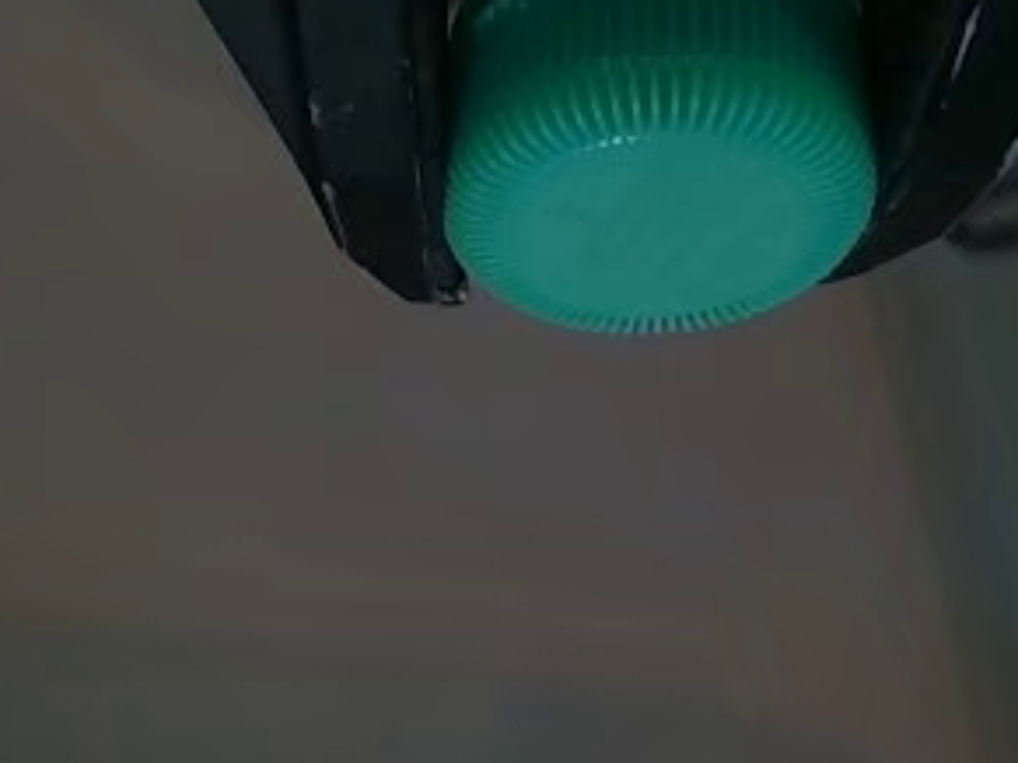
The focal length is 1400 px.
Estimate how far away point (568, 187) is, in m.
0.08
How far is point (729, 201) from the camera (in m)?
0.08
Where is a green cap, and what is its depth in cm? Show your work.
Pixel: (659, 120)
Edge pixels: (456, 110), (862, 110)
Span in the image = 862 - 456 = 406 px
Real span ≈ 2.4 cm
Depth = focal length * real span / span in the image = 1400 * 2.4 / 406 = 8.3 cm
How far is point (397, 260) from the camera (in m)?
0.09
